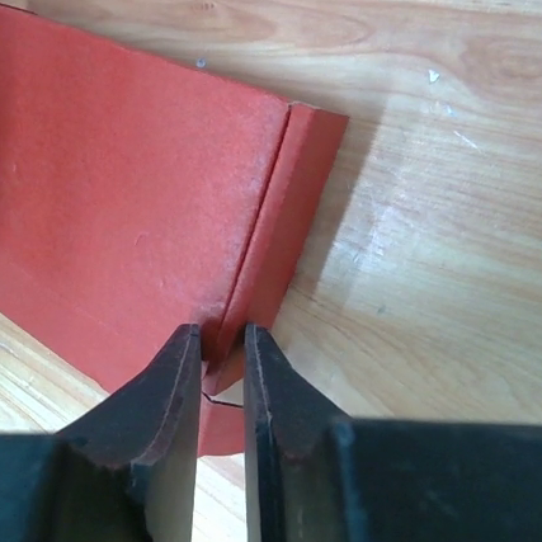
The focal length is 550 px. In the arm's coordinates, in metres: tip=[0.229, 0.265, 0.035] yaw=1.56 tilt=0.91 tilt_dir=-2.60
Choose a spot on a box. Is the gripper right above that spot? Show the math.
Box: pixel (118, 203)
Going straight down, the gripper lands at: (246, 324)
Error right in the picture ≈ -0.027 m
Error up in the picture ≈ 0.038 m
Picture right, in the arm's axes = (cos(yaw), sin(yaw)) = (cos(1.56), sin(1.56)) = (0.011, 1.000)
Picture up, in the arm's axes = (-sin(yaw), cos(yaw)) = (-1.000, 0.011)
Move = error right × picture right + error up × picture up = -0.027 × (0.011, 1.000) + 0.038 × (-1.000, 0.011) = (-0.038, -0.027) m
New position = tip + move = (0.229, 0.265) + (-0.038, -0.027) = (0.191, 0.238) m
Length of the move = √((-0.038)² + (-0.027)²) = 0.047 m
Lined up (within 0.02 m)? 0.047 ≥ 0.02, so no
